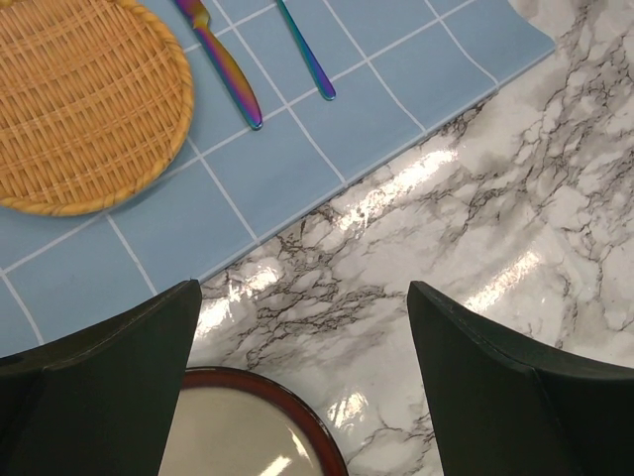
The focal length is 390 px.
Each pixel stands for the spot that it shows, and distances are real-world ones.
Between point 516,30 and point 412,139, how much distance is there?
15.4 cm

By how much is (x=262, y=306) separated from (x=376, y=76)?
215 millimetres

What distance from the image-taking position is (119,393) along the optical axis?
9.1cm

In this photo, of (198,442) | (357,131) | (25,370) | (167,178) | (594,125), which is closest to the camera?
(25,370)

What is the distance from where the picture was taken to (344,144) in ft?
1.043

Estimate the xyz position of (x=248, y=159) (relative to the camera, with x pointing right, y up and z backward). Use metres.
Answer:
(-0.057, 0.066, -0.308)

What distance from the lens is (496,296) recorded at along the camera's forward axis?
0.319 m

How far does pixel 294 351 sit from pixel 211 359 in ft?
0.202

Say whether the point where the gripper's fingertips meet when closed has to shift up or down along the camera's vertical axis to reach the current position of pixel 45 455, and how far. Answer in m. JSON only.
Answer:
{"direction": "down", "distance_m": 0.019}

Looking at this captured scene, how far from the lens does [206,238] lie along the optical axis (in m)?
0.294

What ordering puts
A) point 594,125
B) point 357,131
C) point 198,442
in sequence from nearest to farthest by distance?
1. point 198,442
2. point 357,131
3. point 594,125

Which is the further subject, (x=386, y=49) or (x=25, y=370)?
(x=386, y=49)

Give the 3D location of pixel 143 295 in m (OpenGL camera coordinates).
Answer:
(-0.129, -0.038, -0.283)

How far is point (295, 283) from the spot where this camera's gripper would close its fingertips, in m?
0.153

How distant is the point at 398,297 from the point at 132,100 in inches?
10.05

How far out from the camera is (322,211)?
31.1 centimetres

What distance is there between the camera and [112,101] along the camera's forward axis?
0.956ft

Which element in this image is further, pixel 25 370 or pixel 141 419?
pixel 141 419

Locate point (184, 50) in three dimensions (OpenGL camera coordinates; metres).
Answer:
(-0.110, 0.157, -0.313)

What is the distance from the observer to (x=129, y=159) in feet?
0.927

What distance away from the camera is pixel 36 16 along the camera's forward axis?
0.287 meters

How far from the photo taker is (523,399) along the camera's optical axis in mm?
66

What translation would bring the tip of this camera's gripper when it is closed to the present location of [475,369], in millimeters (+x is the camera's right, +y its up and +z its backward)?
(41, -10, 63)

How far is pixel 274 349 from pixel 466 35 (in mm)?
320

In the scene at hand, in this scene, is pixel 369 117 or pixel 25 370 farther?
pixel 369 117

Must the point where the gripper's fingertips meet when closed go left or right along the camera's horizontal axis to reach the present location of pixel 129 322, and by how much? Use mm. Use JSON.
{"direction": "left", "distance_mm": 44}

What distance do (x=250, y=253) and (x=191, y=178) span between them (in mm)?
74
